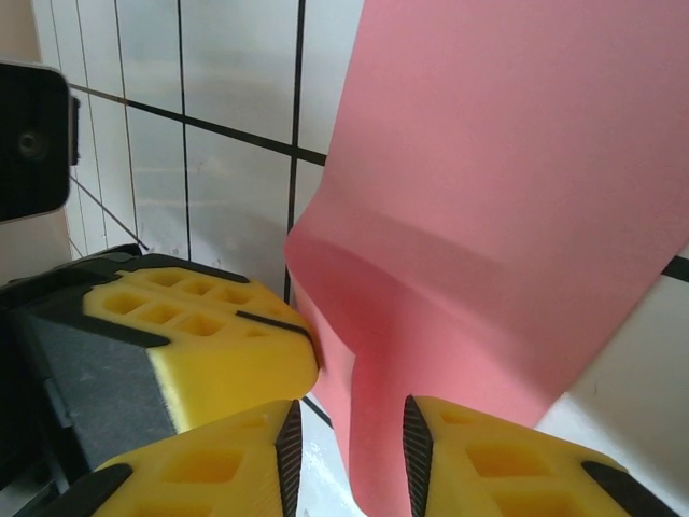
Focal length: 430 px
Along the viewing direction, how far away is the paper at (506, 194)?
1: 15cm
2: 10cm
Answer: 2
Along the viewing direction, how far away is pixel (46, 467)?
1: 13cm
2: 5cm
3: 8cm
Answer: 1
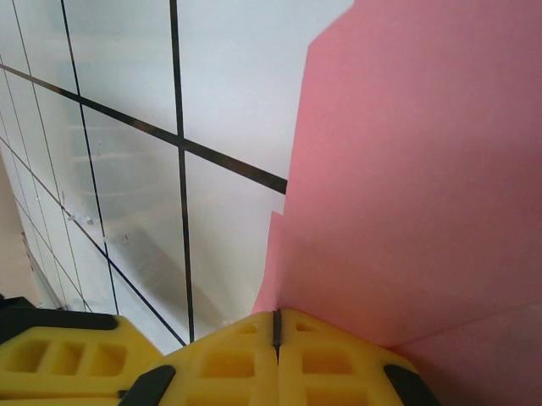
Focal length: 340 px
Along the viewing direction, how far away is the paper at (423, 169)?
1: 3cm
2: 6cm
3: 12cm
4: 24cm
Answer: 2
Along the viewing direction, how far away is pixel (249, 357)?
1: 7cm
2: 15cm
3: 3cm
4: 1cm
Answer: 1
